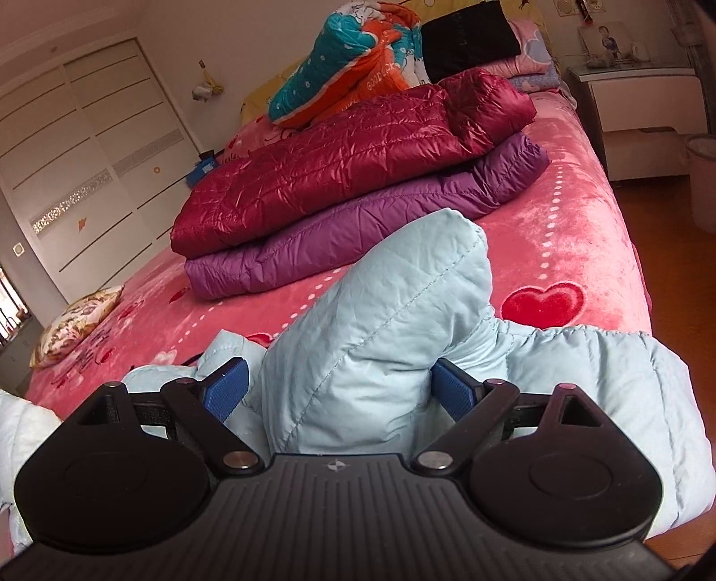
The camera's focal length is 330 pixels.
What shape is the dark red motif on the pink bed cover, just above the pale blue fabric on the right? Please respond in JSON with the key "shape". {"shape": "heart"}
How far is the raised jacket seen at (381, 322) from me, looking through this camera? Roughly 4.4 inches.
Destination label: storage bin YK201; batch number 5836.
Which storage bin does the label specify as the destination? Storage bin YK201
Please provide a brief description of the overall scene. The photo shows a bedroom in which a black two-fingered gripper is in front of a light blue padded garment beside a bed. The bed has a pink cover, with burgundy and purple quilted items and colourful bedding piled on it. White panelled doors stand to the left, and a pale cabinet stands to the right.
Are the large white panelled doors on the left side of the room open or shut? The large white panelled doors are shut.
